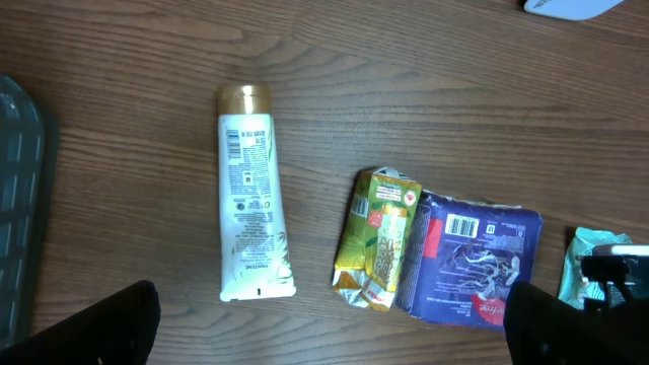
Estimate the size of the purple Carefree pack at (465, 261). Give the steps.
Physical span ≈ 13.0 cm
Opposite edges: (407, 249), (530, 276)
Span in the image = √((530 − 407)² + (276 − 249)²) = 126 px
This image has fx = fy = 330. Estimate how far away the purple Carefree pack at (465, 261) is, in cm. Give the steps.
Depth = focal length × physical span ÷ span in the image = 330 × 13.0 ÷ 126 = 34.0 cm
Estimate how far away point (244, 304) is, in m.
0.35
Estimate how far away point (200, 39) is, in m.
0.32
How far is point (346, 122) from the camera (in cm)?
34.6
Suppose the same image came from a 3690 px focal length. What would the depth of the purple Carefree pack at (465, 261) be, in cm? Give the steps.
Depth = focal length × physical span ÷ span in the image = 3690 × 13.0 ÷ 126 = 380.7 cm
